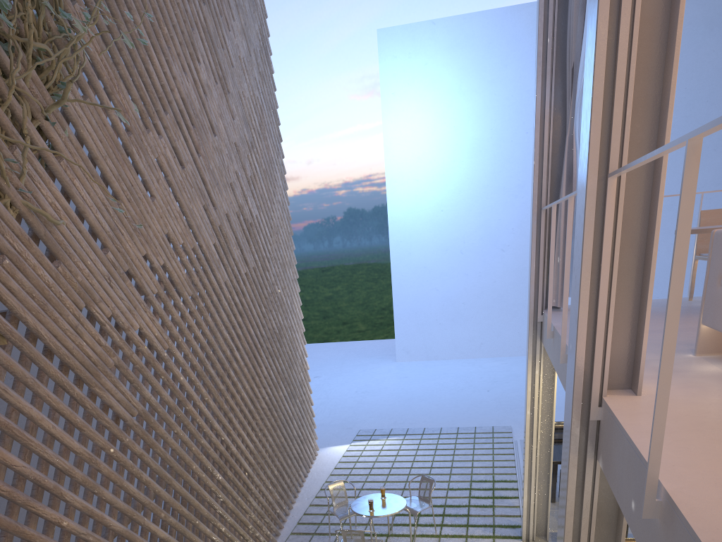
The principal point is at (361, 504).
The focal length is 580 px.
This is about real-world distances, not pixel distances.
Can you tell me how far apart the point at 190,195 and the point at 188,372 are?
86cm

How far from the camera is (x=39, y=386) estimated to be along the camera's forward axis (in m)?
1.58

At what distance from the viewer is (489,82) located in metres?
7.78

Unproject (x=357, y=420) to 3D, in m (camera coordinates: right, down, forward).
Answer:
(-0.04, -0.95, 6.58)

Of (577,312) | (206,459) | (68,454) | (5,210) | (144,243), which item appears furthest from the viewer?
(206,459)

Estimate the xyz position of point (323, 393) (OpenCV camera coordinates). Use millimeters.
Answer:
(-507, -1520, 7949)

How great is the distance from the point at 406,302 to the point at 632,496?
8.64m

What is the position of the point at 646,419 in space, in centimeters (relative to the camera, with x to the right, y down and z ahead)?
(61, -18, 124)

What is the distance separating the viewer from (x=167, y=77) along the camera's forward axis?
2523mm

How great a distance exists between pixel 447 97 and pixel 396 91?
712mm

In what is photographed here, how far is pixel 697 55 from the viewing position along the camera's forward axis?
7.25m

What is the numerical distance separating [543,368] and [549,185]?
3.00ft

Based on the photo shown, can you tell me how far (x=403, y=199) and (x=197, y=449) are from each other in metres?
7.42

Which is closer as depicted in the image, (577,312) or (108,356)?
(577,312)

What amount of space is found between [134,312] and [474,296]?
7690 millimetres

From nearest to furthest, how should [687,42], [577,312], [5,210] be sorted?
1. [577,312]
2. [5,210]
3. [687,42]

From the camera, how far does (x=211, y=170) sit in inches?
118

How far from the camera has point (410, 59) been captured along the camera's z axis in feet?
25.8

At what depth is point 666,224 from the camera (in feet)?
26.4

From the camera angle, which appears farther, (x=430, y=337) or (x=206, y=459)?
(x=430, y=337)

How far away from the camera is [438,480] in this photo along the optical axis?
15.4ft

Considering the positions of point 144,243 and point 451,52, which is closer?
point 144,243

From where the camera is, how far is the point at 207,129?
9.69 ft
